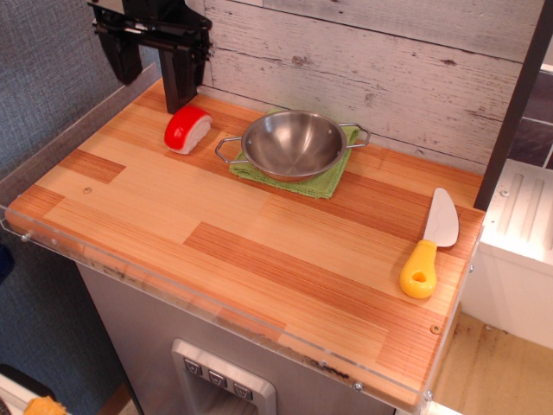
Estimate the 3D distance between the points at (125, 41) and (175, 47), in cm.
5.0
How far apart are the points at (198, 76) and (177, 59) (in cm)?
3.8
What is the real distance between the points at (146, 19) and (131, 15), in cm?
1.2
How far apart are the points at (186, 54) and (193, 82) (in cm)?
4.2
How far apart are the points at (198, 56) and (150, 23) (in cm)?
4.1
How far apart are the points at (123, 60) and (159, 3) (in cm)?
6.7
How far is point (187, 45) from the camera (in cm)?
39.0
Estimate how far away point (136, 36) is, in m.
0.409
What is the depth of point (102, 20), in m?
0.414
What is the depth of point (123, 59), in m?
0.426
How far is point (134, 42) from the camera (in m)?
0.414
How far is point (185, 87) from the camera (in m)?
0.417
